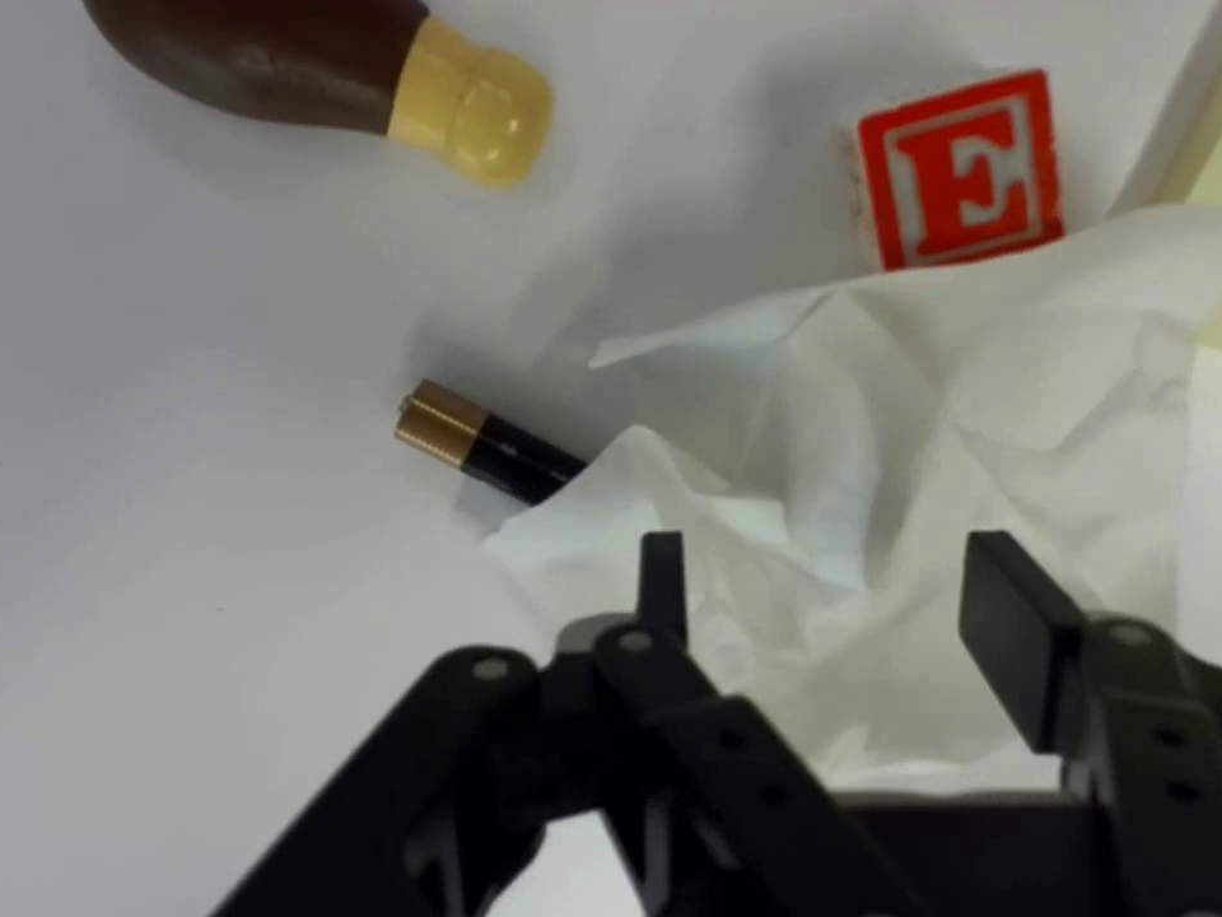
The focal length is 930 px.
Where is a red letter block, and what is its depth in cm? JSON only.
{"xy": [962, 171], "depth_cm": 15.0}
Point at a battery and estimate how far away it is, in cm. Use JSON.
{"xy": [490, 442], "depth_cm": 19.4}
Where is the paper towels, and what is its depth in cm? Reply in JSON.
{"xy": [909, 459], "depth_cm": 17.0}
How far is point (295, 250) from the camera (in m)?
0.19
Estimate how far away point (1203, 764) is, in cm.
9.2
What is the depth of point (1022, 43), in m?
0.17
